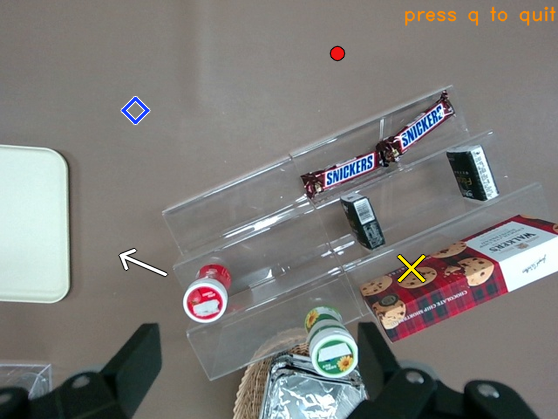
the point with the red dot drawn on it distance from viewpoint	55.3 centimetres.
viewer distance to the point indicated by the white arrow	57.4 centimetres.
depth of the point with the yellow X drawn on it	43.0 centimetres.
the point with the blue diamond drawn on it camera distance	54.7 centimetres.
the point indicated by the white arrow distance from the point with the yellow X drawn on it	45.1 centimetres.
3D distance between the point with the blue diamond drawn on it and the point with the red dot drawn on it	33.3 centimetres.
